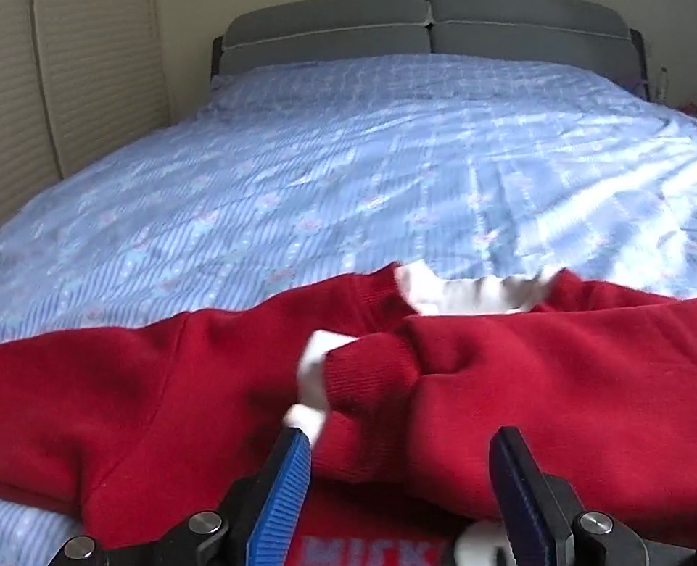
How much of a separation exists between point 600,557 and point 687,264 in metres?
0.350

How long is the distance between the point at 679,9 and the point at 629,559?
101.10 inches

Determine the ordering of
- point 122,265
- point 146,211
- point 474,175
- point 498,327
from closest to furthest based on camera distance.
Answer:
point 498,327 < point 122,265 < point 474,175 < point 146,211

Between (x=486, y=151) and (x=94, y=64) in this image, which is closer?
(x=486, y=151)

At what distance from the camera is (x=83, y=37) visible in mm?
1437

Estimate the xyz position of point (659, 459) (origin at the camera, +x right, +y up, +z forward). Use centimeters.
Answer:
(13.8, -7.8, 15.2)

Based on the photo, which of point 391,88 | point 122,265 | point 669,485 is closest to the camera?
point 669,485

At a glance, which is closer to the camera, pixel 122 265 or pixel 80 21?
pixel 122 265

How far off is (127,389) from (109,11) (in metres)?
2.105

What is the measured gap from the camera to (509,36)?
4.984 feet

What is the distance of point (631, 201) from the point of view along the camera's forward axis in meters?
0.400

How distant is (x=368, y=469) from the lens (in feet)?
0.574

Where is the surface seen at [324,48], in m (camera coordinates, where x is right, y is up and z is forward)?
(-0.120, 0.963, 1.659)

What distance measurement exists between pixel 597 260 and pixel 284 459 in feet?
0.994

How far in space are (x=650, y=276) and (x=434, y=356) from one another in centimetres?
22.0

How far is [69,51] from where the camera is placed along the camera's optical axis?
4.518 ft

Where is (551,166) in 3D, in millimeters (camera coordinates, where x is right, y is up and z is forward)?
(241, 146, 488)

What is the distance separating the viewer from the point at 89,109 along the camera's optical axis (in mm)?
1573

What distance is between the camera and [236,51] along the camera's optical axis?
174.8 centimetres

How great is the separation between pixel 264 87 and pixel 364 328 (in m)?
1.374

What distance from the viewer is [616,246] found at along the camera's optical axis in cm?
32.6

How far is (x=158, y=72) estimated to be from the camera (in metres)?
2.053

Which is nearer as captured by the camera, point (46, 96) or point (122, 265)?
point (122, 265)
